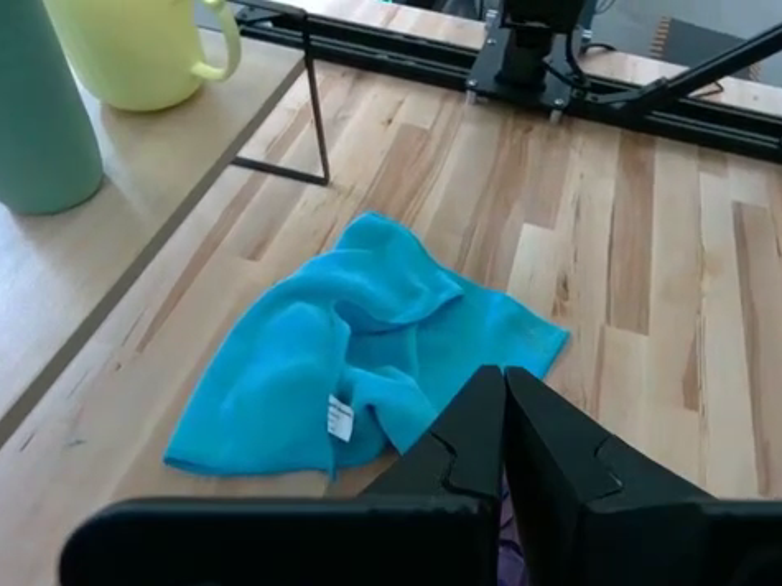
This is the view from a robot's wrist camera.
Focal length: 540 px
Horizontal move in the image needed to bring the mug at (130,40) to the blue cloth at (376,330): right.
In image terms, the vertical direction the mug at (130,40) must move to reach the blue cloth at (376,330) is down.
